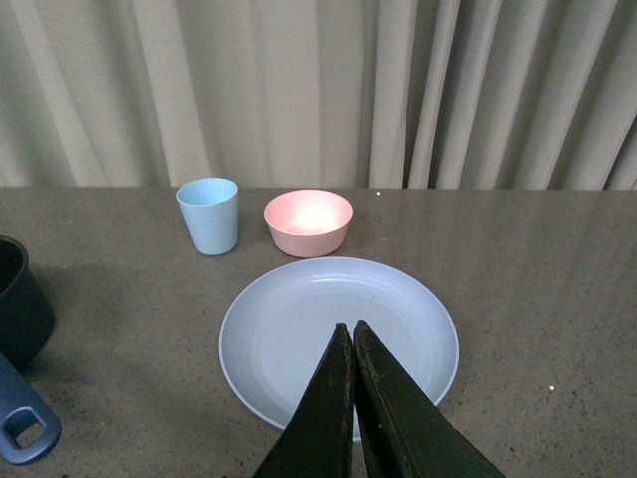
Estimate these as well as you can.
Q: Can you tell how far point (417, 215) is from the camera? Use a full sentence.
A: Point (417, 215) appears at a camera distance of 62 cm.
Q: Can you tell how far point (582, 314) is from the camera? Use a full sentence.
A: The camera depth at point (582, 314) is 43 cm.
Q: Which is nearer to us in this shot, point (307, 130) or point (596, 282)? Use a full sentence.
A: Of the two, point (307, 130) and point (596, 282), the one nearest the camera is point (596, 282).
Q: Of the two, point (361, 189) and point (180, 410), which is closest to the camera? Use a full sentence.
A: Point (361, 189) and point (180, 410) differ in depth, and the closer of them is point (180, 410).
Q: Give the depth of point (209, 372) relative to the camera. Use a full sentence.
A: In camera coordinates, point (209, 372) has a depth of 37 cm.
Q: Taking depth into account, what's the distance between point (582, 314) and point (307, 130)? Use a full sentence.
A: The direct distance between point (582, 314) and point (307, 130) works out to 45 cm.
